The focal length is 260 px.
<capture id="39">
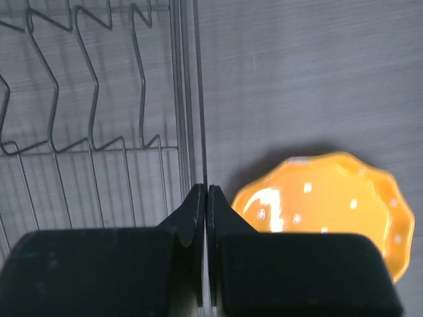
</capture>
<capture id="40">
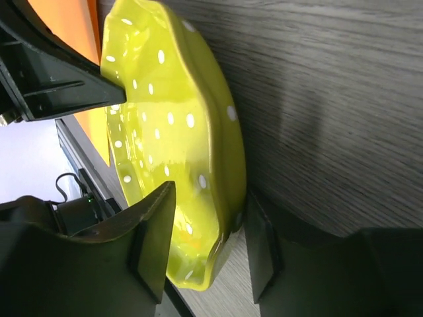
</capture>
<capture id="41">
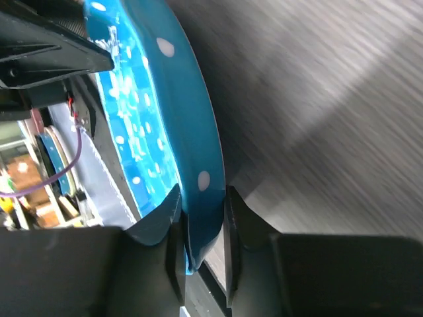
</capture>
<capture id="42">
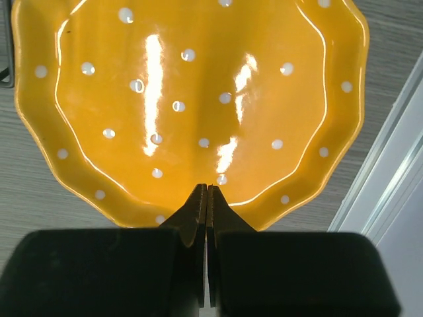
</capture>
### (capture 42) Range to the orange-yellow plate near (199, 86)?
Approximately 157 millimeters.

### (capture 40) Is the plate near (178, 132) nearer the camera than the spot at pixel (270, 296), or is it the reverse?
Closer: the spot at pixel (270, 296)

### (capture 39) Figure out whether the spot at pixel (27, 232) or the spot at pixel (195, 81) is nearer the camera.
The spot at pixel (195, 81) is the nearer one.

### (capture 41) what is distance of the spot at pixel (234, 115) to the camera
Roughly 144 millimeters from the viewpoint.

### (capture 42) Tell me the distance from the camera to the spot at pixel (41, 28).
Its depth is about 136 millimeters.

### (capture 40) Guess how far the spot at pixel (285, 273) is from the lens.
That's 65 millimeters.

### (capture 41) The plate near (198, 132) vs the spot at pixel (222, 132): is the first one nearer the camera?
Yep.

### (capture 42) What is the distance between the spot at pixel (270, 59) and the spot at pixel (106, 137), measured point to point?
That's roughly 116 millimeters.

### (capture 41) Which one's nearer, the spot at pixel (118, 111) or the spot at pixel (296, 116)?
The spot at pixel (296, 116) is the nearer one.

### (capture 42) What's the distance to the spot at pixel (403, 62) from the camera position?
It's roughly 161 millimeters from the lens.

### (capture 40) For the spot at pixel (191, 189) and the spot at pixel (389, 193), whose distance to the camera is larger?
The spot at pixel (191, 189) is the farther one.

